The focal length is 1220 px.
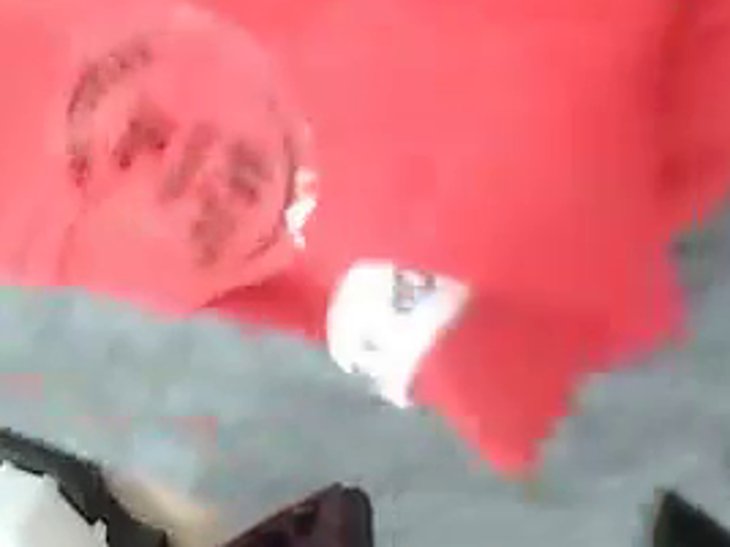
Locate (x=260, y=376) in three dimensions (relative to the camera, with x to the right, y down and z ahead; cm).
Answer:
(-1.5, 1.5, 17.7)

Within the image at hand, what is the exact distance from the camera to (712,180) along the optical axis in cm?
11.3

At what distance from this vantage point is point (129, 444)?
0.20 metres

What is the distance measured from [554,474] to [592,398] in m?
0.02

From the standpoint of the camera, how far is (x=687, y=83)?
4.15 inches

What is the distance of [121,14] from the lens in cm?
12.4

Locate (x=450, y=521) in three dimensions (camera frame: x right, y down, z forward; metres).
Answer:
(0.013, 0.038, 0.188)

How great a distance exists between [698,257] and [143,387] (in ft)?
0.31

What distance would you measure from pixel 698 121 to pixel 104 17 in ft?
0.19

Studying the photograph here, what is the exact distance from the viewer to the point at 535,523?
0.595 ft

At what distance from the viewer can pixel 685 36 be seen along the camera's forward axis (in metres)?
0.10

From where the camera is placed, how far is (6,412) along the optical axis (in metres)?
0.21

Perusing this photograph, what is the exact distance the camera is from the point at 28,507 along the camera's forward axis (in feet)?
0.72

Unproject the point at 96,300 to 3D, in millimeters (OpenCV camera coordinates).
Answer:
(-38, 4, 177)

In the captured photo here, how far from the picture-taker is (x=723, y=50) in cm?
10.4

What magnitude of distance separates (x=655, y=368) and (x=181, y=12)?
6.9cm
